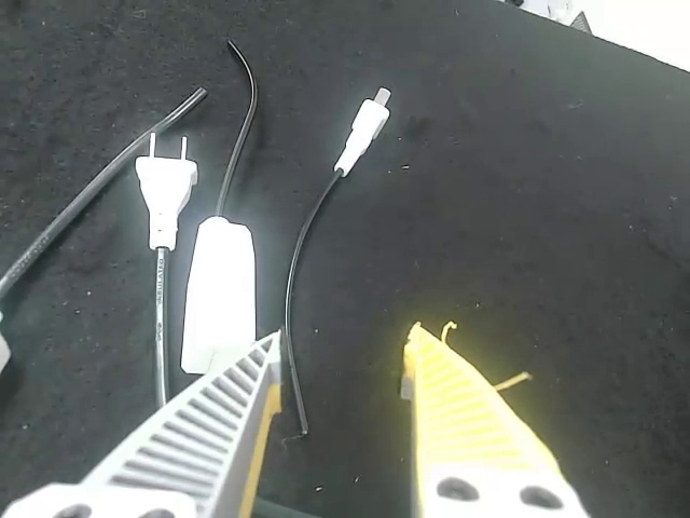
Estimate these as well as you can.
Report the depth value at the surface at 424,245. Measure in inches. Close to 9.4in.
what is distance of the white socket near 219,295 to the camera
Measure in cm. The camera is 16.5cm from the white socket near 219,295.
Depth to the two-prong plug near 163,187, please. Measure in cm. Looks like 19.9cm.
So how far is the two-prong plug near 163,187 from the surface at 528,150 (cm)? My estimate is 21.6cm.
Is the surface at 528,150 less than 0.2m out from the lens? no
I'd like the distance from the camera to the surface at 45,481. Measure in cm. It's roughly 14.9cm from the lens.
